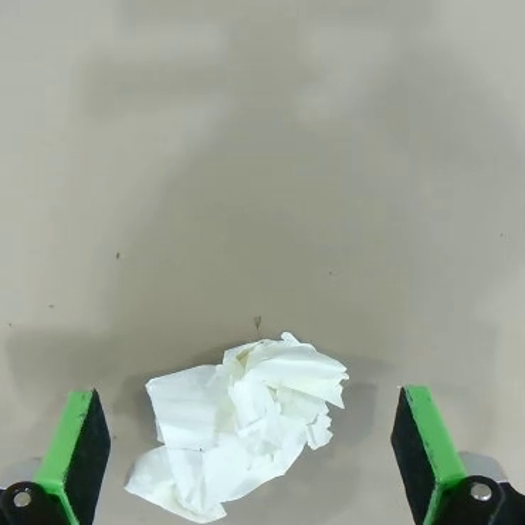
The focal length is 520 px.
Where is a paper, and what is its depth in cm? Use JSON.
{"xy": [236, 422], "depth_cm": 12.4}
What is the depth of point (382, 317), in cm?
14.7
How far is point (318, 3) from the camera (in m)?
0.11
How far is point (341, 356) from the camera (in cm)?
15.1
